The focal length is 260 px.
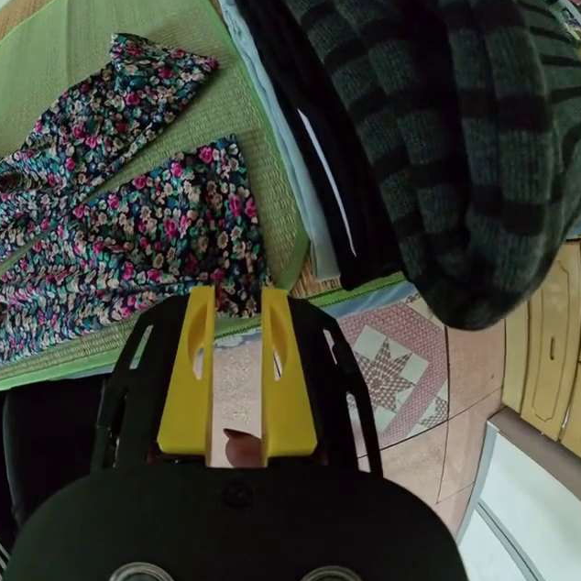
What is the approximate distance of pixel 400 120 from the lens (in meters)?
0.078

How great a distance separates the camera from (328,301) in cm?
23.0

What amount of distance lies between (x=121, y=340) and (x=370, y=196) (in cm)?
24.9

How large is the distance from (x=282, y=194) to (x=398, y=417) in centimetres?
92.4

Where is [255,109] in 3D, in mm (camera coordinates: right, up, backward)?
(-26, 174, -212)

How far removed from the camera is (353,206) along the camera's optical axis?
0.524 ft

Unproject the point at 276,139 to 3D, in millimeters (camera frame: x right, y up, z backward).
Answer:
(-8, 136, -213)

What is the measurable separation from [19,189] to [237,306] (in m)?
0.299

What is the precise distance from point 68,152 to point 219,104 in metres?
0.166

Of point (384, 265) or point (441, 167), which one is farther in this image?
point (384, 265)

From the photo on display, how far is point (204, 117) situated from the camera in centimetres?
20.8

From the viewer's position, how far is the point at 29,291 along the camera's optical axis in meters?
0.176

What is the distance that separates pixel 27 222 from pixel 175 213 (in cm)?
19.6

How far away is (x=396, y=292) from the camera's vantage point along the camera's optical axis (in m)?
0.260

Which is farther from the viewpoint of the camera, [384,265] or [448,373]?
[448,373]

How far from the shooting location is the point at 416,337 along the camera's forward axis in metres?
0.826

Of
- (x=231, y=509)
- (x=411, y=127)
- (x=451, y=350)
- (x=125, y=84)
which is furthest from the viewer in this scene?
(x=451, y=350)

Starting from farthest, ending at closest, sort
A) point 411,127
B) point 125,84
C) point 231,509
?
1. point 125,84
2. point 411,127
3. point 231,509

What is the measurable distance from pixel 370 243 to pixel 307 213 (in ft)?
0.197

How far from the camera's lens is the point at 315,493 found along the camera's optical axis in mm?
45

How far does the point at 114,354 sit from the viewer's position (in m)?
0.215

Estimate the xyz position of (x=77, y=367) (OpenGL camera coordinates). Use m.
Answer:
(-0.228, -0.086, -0.209)
